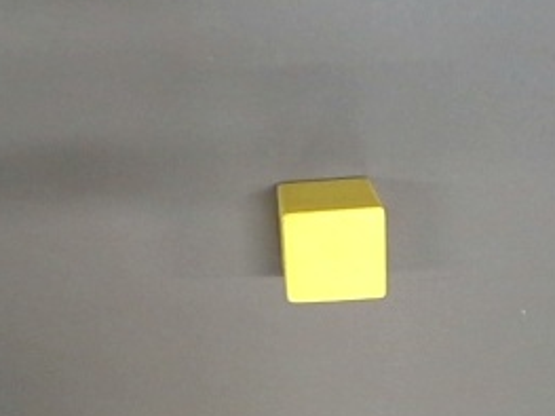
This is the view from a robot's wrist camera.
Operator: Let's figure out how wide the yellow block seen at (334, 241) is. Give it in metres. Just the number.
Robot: 0.052
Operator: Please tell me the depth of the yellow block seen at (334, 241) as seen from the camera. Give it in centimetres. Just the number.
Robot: 40.4
